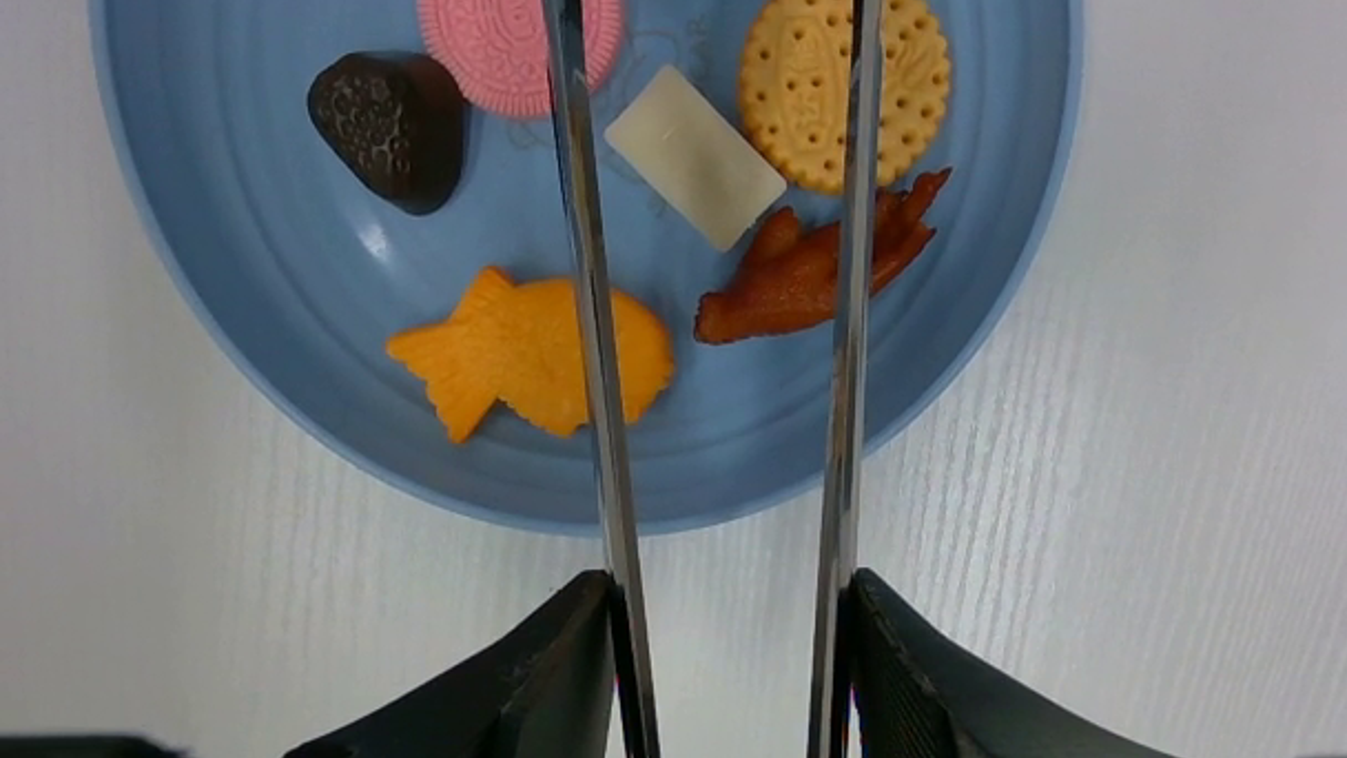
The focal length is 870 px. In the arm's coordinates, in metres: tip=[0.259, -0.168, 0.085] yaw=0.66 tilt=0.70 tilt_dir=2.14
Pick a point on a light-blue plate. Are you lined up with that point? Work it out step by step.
Light-blue plate: at (297, 267)
Where the gripper would land if lowered straight down: (711, 527)
Error right in the picture ≈ -0.093 m
Error up in the picture ≈ 0.060 m
Picture right, in the arm's axes = (cos(yaw), sin(yaw)) = (cos(0.66), sin(0.66)) = (0.790, 0.613)
Picture up, in the arm's axes = (-sin(yaw), cos(yaw)) = (-0.613, 0.790)
Move = error right × picture right + error up × picture up = -0.093 × (0.790, 0.613) + 0.060 × (-0.613, 0.790) = (-0.110, -0.010) m
New position = tip + move = (0.259, -0.168) + (-0.110, -0.010) = (0.149, -0.178) m
Length of the move = √((-0.110)² + (-0.010)²) = 0.110 m
Lined up (within 0.02 m)? 0.110 ≥ 0.02, so no
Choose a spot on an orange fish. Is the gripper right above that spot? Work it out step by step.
Orange fish: at (510, 344)
Where the gripper would land if lowered straight down: (711, 527)
Error right in the picture ≈ -0.045 m
Error up in the picture ≈ 0.042 m
Picture right, in the arm's axes = (cos(yaw), sin(yaw)) = (cos(0.66), sin(0.66)) = (0.790, 0.613)
Picture up, in the arm's axes = (-sin(yaw), cos(yaw)) = (-0.613, 0.790)
Move = error right × picture right + error up × picture up = -0.045 × (0.790, 0.613) + 0.042 × (-0.613, 0.790) = (-0.061, 0.006) m
New position = tip + move = (0.259, -0.168) + (-0.061, 0.006) = (0.198, -0.162) m
Length of the move = √((-0.061)² + 0.006²) = 0.061 m
Lined up (within 0.02 m)? 0.061 ≥ 0.02, so no
